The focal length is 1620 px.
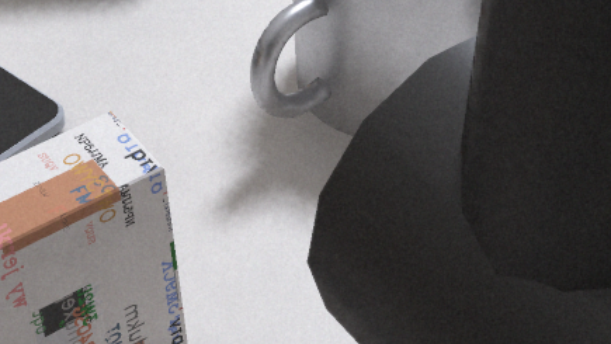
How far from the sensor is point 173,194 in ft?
2.148

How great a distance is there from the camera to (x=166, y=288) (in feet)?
1.865

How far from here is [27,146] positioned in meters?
0.671

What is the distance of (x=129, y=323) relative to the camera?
1.862 ft

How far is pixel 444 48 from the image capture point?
0.643m

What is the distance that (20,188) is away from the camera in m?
0.527

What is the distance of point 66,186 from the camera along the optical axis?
1.729ft
